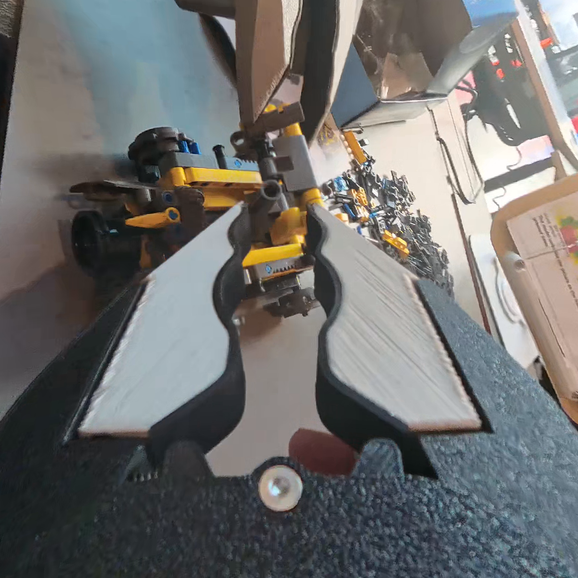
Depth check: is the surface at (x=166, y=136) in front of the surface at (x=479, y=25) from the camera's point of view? Yes
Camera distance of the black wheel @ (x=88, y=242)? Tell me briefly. 17.0 centimeters, roughly.
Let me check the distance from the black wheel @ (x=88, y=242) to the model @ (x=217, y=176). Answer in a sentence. It's about 6.9 centimeters.
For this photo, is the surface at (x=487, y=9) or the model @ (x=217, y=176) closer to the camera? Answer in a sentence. The model @ (x=217, y=176) is closer.
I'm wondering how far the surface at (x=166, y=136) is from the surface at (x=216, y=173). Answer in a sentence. I'd say 4.1 centimeters.
